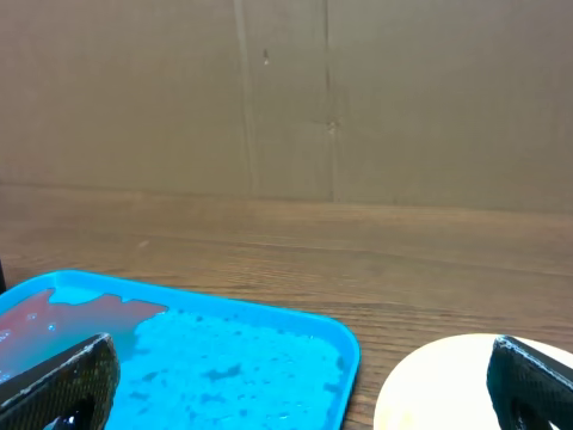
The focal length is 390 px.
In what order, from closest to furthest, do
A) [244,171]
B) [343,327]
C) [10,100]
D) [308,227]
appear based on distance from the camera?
[343,327], [308,227], [244,171], [10,100]

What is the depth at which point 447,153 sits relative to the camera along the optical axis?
0.555 meters

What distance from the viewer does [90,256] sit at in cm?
55.8

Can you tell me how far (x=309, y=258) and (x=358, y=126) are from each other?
0.226 m

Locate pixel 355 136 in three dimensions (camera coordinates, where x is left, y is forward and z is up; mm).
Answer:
(-106, 594, 120)

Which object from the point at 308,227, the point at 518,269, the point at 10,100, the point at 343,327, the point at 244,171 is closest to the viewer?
the point at 343,327

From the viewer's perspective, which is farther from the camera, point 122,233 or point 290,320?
point 122,233

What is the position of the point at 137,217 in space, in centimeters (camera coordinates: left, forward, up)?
(25.1, 66.4, -0.5)

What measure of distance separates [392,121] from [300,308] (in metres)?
0.319

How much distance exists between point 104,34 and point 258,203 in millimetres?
394

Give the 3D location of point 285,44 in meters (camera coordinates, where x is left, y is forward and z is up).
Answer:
(0.000, 0.573, 0.252)

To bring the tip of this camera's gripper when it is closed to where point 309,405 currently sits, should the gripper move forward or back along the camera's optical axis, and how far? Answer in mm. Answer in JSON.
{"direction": "forward", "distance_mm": 197}

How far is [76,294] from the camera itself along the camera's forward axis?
464 millimetres

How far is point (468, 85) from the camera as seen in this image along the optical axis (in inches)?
20.07

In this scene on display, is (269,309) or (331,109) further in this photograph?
(331,109)

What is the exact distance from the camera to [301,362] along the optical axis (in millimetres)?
334

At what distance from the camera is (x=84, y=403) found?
84mm

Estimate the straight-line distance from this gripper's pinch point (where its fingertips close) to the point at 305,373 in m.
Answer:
0.247

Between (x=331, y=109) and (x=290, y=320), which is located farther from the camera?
(x=331, y=109)

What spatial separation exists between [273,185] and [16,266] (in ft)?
1.305

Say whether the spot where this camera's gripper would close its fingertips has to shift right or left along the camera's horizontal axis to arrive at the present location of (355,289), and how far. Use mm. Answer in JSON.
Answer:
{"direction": "right", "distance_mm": 73}

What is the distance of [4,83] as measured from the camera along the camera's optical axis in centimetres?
80.4

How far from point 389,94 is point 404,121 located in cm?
4.3

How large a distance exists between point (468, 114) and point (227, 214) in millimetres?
394

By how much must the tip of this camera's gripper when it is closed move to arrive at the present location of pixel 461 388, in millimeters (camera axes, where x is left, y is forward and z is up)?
(-128, 190, -96)

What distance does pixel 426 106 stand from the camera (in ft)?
1.769

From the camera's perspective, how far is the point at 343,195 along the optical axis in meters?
0.641
